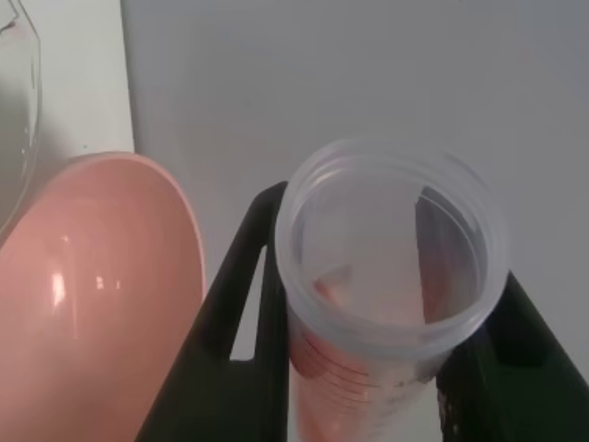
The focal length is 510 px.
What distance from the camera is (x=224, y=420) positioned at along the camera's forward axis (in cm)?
7.0

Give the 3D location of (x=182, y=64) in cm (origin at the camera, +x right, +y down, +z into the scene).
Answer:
(-6.7, -9.3, 30.6)

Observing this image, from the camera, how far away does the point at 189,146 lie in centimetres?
32.1

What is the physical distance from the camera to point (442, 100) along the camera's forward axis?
268 millimetres

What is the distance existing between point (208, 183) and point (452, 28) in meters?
0.17

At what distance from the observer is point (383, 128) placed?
0.924 ft

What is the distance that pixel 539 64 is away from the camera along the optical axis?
0.816ft

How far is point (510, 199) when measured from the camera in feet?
0.89

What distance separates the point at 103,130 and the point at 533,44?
239mm

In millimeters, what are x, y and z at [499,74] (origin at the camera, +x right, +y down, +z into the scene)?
(105, -75, 256)

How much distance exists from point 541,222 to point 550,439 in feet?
0.76

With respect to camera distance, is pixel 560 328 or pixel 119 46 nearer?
pixel 560 328

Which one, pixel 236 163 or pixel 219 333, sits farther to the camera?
pixel 236 163

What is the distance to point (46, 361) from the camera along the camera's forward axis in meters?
0.25

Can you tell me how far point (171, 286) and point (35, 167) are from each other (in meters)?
0.09

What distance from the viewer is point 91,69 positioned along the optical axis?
286 mm

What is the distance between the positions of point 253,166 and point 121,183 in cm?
10.1

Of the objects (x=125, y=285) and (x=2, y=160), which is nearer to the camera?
(x=2, y=160)

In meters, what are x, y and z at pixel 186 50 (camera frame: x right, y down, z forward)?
(-0.063, -0.101, 0.303)

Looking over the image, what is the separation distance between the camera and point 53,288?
0.805 feet

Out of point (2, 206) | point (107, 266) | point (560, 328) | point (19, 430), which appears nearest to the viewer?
point (2, 206)

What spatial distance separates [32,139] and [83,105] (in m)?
0.04

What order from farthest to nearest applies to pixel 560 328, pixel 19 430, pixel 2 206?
1. pixel 560 328
2. pixel 19 430
3. pixel 2 206
